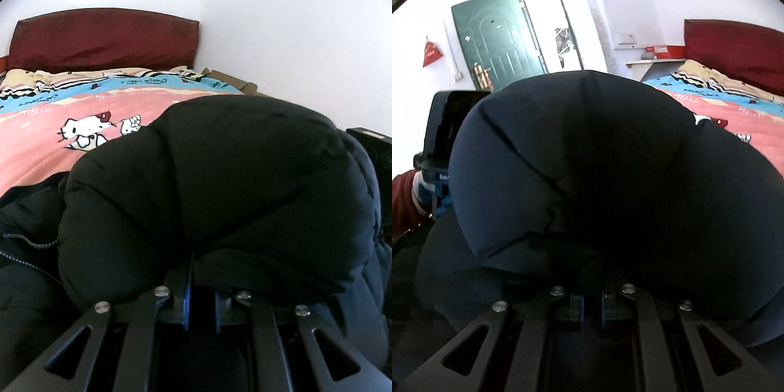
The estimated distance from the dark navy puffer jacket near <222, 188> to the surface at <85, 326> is 3 inches.
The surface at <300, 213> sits 3 inches from the camera.
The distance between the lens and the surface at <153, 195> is 4 inches.
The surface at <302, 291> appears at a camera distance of 3 inches.
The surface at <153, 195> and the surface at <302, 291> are 4 inches apart.
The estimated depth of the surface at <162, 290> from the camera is 3 inches.
